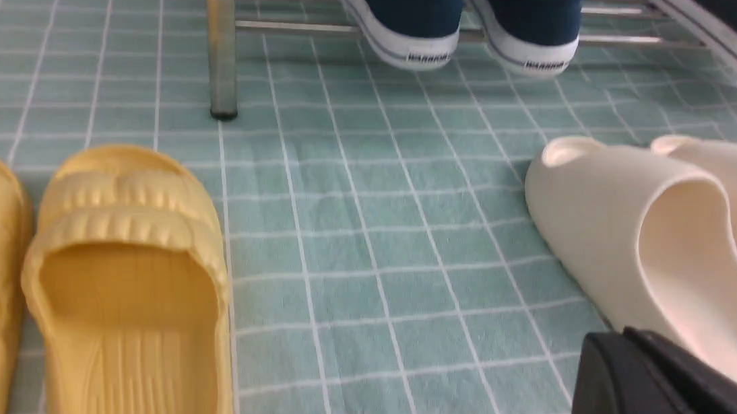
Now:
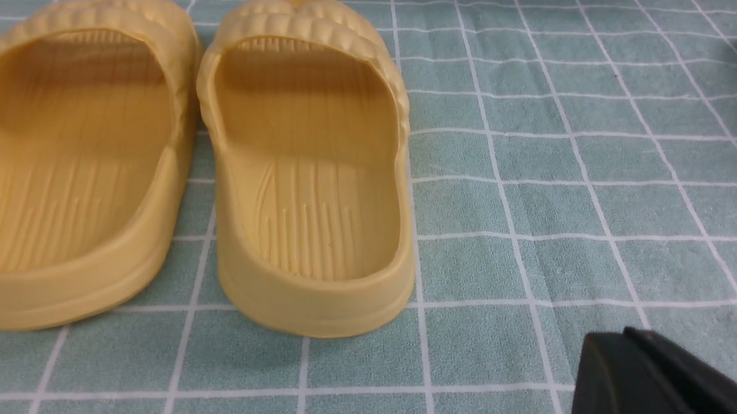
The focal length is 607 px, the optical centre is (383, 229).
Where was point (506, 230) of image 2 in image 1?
[317, 376]
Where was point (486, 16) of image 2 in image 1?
[308, 146]
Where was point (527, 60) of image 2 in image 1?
[343, 193]
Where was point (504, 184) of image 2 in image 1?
[318, 328]
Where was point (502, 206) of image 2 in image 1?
[315, 351]
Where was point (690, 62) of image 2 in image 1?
[477, 189]
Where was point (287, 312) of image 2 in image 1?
out of view
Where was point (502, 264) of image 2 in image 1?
[312, 413]
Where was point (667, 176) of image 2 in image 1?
[452, 307]
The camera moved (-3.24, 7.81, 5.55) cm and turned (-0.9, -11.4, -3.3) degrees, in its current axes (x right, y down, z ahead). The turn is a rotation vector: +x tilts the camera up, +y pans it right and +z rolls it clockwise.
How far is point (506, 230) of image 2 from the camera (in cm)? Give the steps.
Same point in image 1: (317, 376)
Lens distortion: small
Corrected for the turn = (317, 376) rotated by (0.9, 11.4, 3.3) degrees = (430, 365)
Shift in y = 365 - 230 = 135 px
Pixels from centre = 365 - 229 = 136 px
Depth = (focal length × move down - pixels from centre × move ahead) / shift = (607 × 7.81 - 136 × 5.55) / 135 = (4740.67 - 754.8) / 135 = 3985.87 / 135 = 29.5 cm
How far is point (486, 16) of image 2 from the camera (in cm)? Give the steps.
Same point in image 1: (308, 146)
Lens distortion: small
Corrected for the turn = (308, 146) rotated by (0.9, 11.4, 3.3) degrees = (434, 136)
Shift in y = 136 - 16 = 120 px
Pixels from centre = 136 - 229 = -93 px
Depth = (focal length × move down - pixels from centre × move ahead) / shift = (607 × 7.81 - (-93) × 5.55) / 120 = (4740.67 - (-516.15)) / 120 = 5256.82 / 120 = 43.8 cm
